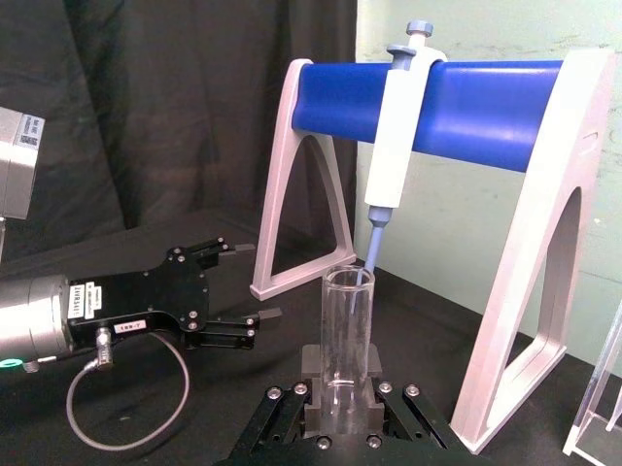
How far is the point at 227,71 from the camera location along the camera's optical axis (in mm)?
693

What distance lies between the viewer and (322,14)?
0.713m

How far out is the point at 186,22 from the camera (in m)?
0.629

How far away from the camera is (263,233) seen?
1.522 feet

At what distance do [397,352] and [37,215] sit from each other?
0.575m

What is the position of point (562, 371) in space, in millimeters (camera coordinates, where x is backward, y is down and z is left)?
(-363, 132, -241)

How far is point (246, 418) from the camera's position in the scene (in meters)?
0.322

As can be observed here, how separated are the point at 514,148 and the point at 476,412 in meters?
0.188

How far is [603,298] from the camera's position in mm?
615

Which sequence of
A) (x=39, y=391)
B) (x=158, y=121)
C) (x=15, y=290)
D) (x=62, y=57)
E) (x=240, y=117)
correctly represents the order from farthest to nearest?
(x=240, y=117) > (x=158, y=121) > (x=62, y=57) > (x=39, y=391) > (x=15, y=290)

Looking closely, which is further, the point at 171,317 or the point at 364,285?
the point at 171,317

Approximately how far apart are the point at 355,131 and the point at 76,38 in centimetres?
47.0

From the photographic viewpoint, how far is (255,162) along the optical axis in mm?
792

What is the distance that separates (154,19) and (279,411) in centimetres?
66.4

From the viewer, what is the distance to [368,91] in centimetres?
33.6

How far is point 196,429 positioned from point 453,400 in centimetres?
22.1

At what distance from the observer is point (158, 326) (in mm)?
288

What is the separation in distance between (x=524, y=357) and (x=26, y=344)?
404 mm

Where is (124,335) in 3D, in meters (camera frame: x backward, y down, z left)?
(-0.280, 0.075, 0.136)

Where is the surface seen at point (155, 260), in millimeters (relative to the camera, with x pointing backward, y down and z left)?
(-584, 41, 238)

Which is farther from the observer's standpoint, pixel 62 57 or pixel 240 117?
pixel 240 117

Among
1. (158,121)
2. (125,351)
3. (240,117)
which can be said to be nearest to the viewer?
(125,351)

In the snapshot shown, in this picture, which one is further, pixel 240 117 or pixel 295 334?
pixel 240 117
